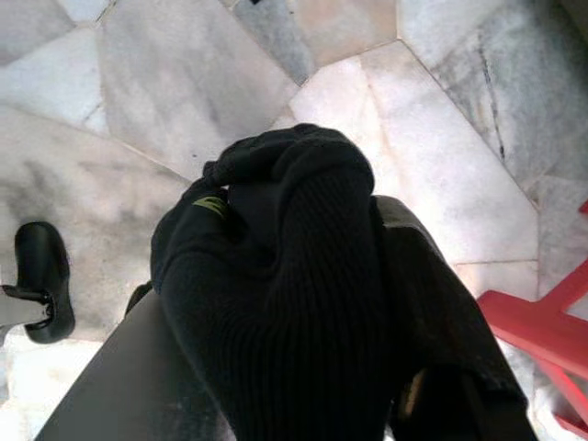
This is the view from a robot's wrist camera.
Where along the depth axis is the marble floor located at (120, 110), counting from the camera? Don't use digits.
sixty centimetres
Please report the distance between the lens and the spot at (41, 54). Don't use digits.
fifty-eight centimetres
Where along the depth axis is the spot at (526, 301), counting from the camera? Don't use digits.
sixty-four centimetres
Kindly provide the distance between the spot at (58, 411) and the marble floor located at (120, 110). Don't use digits.
sixty-one centimetres
